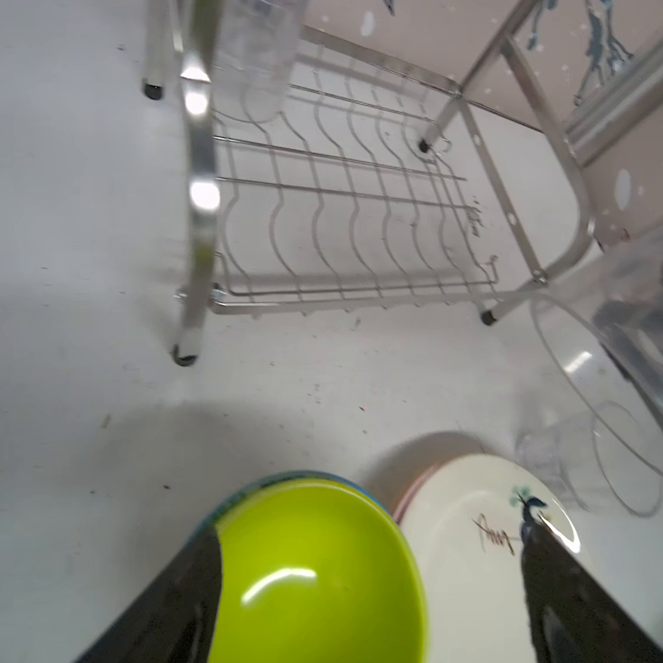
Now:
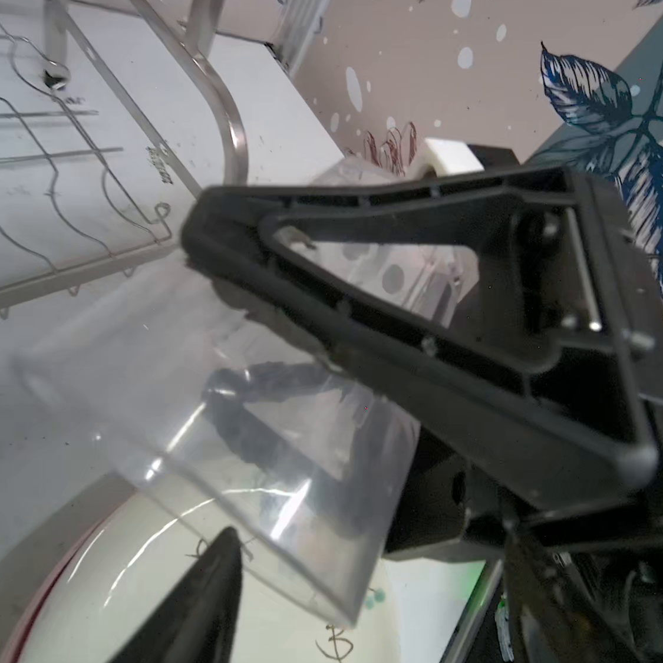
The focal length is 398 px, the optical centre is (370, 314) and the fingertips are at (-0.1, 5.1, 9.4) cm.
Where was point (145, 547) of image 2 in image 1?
[469, 496]
